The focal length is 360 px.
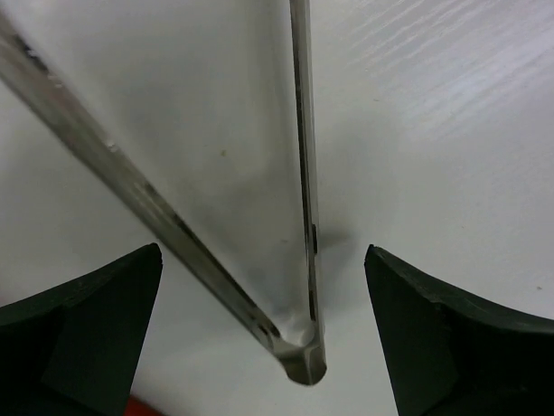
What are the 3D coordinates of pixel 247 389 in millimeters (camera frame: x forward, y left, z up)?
(219, 19, -113)

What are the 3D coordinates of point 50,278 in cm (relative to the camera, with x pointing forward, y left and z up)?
(16.7, 10.8, -3.4)

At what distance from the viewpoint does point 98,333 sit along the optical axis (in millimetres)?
99

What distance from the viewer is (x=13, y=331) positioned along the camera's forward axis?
6.7 cm

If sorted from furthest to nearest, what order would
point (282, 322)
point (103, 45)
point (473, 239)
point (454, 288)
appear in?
point (282, 322)
point (473, 239)
point (103, 45)
point (454, 288)

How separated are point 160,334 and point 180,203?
84 mm

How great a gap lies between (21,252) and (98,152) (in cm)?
6.7

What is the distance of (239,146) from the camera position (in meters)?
0.137

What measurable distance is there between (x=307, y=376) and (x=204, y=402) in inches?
2.76

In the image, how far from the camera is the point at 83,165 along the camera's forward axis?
0.139 metres

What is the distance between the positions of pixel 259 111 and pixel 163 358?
0.499 ft

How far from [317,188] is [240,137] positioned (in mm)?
38

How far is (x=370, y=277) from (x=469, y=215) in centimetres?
5.7

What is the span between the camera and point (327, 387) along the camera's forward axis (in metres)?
0.222

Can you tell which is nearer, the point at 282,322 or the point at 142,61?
the point at 142,61

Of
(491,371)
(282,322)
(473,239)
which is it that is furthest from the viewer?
(282,322)

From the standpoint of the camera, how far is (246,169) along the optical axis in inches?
5.60

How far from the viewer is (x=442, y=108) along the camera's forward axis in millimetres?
132

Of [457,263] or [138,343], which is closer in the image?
[138,343]

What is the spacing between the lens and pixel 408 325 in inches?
4.02

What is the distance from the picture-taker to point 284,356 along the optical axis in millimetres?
204

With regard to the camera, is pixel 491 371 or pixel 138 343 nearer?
pixel 491 371

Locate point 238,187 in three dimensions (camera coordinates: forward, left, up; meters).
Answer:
(0.146, 0.016, 0.008)
